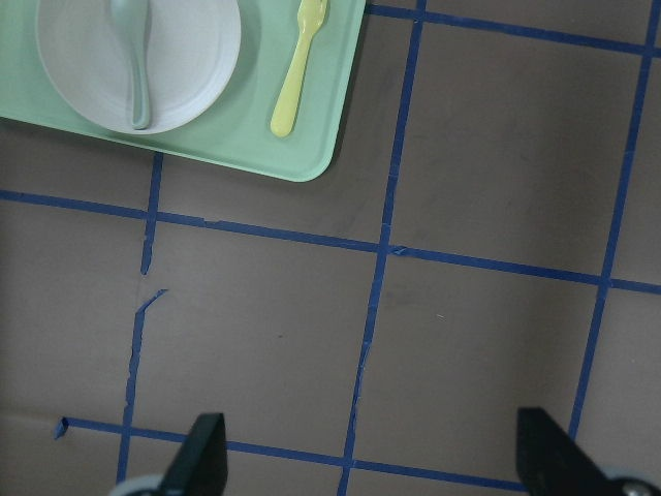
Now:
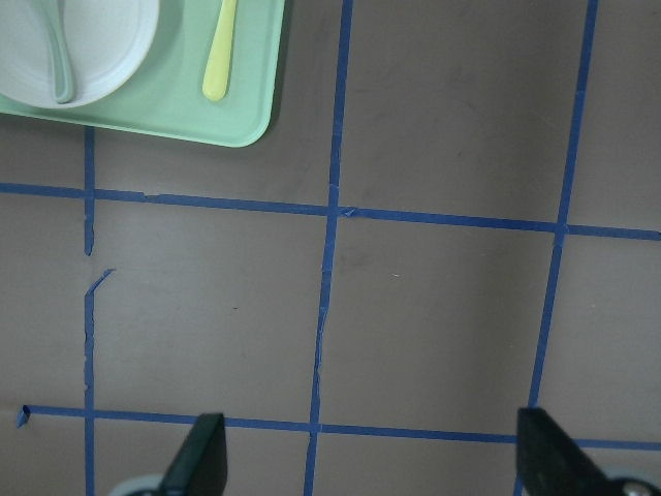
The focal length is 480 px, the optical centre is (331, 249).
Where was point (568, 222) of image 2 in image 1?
[612, 276]
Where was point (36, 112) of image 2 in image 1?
[111, 135]
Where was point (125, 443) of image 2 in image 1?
[158, 464]
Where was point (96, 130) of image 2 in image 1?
[165, 156]
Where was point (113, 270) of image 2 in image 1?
[166, 290]
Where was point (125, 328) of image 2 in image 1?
[171, 348]
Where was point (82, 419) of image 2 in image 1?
[118, 435]
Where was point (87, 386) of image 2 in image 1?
[127, 403]
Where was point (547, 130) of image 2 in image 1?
[596, 186]
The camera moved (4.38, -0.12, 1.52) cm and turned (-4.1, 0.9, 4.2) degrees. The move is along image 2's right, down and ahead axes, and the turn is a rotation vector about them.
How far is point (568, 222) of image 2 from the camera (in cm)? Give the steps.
In image 1: (612, 276)
Lens distortion: small
With the camera's turn undone = (612, 276) rotated by (4.1, -0.9, -4.2) degrees = (602, 221)
Parallax in x = 602 - 568 = 34 px
Pixels from centre = 602 - 331 = 271 px
Depth = (focal length * move right - pixels from centre * move ahead) / parallax = (480 * 4.38 - 271 * 1.52) / 34 = (2102.4 - 411.92) / 34 = 1690.48 / 34 = 49.7 cm
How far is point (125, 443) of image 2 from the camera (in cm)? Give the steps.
In image 1: (158, 464)
Lens distortion: small
With the camera's turn undone = (158, 464) rotated by (4.1, -0.9, -4.2) degrees = (169, 437)
Parallax in x = 169 - 125 = 44 px
Pixels from centre = 169 - 331 = -162 px
Depth = (focal length * move right - pixels from centre * move ahead) / parallax = (480 * 4.38 - (-162) * 1.52) / 44 = (2102.4 - (-246.24)) / 44 = 2348.64 / 44 = 53.4 cm
